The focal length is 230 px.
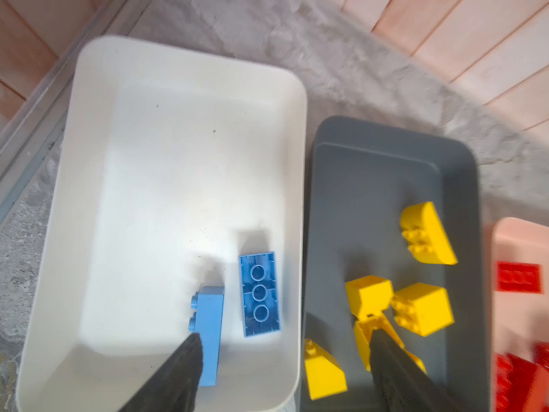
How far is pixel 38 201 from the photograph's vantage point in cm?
20.8

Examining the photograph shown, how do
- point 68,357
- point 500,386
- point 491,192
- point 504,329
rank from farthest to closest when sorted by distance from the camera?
point 491,192
point 504,329
point 500,386
point 68,357

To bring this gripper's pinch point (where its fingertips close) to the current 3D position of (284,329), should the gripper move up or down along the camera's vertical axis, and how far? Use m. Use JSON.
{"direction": "down", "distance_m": 0.053}

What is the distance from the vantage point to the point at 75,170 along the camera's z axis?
188 mm

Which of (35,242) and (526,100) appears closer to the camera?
(35,242)

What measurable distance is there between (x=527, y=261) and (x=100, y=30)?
0.574 m

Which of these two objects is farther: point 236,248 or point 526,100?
point 526,100

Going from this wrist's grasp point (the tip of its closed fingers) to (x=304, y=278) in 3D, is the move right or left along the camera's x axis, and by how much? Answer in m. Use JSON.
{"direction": "right", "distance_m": 0.022}

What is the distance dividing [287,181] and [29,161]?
234mm

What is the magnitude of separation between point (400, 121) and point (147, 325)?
0.338 m

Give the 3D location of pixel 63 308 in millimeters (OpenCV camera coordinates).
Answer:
(-158, 73, 180)

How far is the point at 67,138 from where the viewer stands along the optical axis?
179mm

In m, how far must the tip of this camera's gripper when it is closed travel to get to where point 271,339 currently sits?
0.138

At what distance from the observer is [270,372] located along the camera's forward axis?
200 mm

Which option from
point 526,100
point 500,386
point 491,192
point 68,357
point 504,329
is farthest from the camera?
point 526,100

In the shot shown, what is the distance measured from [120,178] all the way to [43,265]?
0.084m

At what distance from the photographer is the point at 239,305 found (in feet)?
0.708

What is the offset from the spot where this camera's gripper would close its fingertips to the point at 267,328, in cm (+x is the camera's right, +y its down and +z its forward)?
(-1.0, 4.6, 10.5)

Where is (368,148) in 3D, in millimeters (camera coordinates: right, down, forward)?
(108, -61, 260)

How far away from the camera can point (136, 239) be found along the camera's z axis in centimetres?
21.3

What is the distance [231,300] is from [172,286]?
0.054 meters

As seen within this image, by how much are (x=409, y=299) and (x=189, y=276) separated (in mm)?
209

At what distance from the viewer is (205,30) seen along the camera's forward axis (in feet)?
0.847

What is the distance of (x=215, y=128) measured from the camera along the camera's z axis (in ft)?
0.784

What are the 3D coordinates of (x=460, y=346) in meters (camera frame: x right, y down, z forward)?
(0.195, 0.137, 0.227)

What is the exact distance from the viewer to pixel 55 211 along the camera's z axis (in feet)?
0.562

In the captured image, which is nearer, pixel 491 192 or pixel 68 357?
pixel 68 357
